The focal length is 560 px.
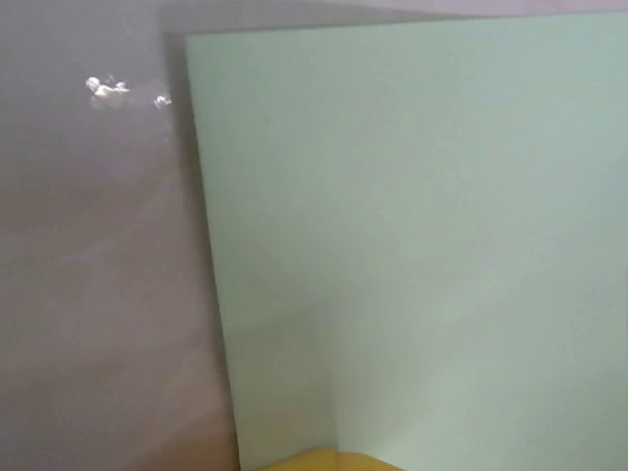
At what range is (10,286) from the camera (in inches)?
2.34

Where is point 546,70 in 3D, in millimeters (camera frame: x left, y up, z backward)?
(-38, 27, -92)

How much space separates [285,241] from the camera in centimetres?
7.4

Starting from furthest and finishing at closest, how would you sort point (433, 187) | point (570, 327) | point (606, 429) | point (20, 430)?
point (606, 429) > point (570, 327) > point (433, 187) > point (20, 430)

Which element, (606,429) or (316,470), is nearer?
(316,470)

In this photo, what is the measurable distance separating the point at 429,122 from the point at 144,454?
0.061 meters

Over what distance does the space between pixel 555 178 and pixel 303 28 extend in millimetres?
58

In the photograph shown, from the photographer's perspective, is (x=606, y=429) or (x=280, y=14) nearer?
(x=280, y=14)

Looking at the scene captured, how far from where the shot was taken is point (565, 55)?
94 millimetres

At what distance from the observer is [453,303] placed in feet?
0.312

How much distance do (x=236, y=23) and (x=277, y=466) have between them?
0.201 feet

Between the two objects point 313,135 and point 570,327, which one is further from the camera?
point 570,327

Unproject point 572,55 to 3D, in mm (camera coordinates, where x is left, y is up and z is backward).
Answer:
(-44, 30, -95)

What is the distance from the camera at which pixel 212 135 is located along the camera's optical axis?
0.218ft

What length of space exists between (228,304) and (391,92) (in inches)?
1.42

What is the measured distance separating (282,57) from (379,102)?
0.61 inches

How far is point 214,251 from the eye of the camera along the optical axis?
7.0cm

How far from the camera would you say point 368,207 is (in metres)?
0.080

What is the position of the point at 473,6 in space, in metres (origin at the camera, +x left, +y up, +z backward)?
(-0.023, 0.033, -0.082)

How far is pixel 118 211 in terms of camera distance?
0.063 meters

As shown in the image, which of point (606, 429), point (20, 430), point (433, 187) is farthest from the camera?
point (606, 429)

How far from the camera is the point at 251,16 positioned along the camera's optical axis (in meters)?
0.066
